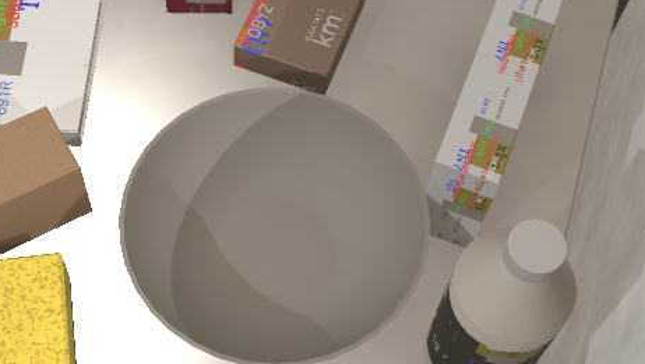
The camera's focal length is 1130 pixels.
Which sits closer to the camera, the sponge near x=11, y=350 or the box near x=300, y=24, in this frame? Reply in plain English.
Answer: In the comparison between the sponge near x=11, y=350 and the box near x=300, y=24, the closer to the camera is the sponge.
Distance, the box near x=300, y=24 to the sponge near x=11, y=350? Reply in plain English.
Answer: The Euclidean distance from the box near x=300, y=24 to the sponge near x=11, y=350 measures 298 millimeters.
How far does the spot at pixel x=151, y=158 sit from the spot at pixel x=10, y=3? Reply in plain English.
Answer: As the crow flies, the spot at pixel x=10, y=3 to the spot at pixel x=151, y=158 is 175 millimeters.
Please report the distance between the lens and the spot at pixel x=408, y=283. Reply in plain English.
Answer: Seen from the camera, the spot at pixel x=408, y=283 lies at a depth of 678 millimeters.
Given the spot at pixel x=151, y=158 and the spot at pixel x=637, y=135, return the one farther from the camera. Reply in plain English.
Answer: Of the spot at pixel x=151, y=158 and the spot at pixel x=637, y=135, the camera is farther from the spot at pixel x=637, y=135.
Is the separation between the spot at pixel x=178, y=110 and the camera under 500 millimeters?
Answer: no
The spot at pixel x=10, y=3: less than 400 millimeters from camera?
Answer: no
